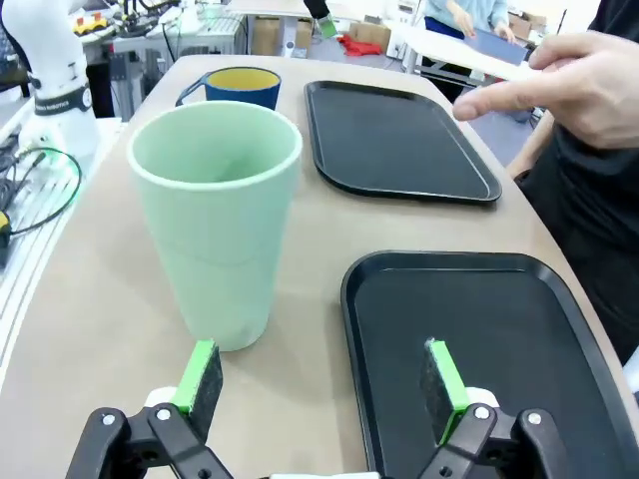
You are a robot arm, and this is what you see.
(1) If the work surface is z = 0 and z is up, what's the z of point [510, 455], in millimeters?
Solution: 158 millimetres
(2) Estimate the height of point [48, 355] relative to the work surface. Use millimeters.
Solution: 0 millimetres
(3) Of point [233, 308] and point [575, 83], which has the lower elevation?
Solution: Point [233, 308]
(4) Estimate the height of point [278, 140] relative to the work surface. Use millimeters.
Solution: 147 millimetres
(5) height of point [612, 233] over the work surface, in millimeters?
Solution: 60 millimetres
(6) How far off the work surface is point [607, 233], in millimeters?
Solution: 53 millimetres
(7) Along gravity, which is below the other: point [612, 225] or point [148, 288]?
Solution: Point [148, 288]
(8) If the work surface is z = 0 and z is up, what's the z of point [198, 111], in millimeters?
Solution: 157 millimetres
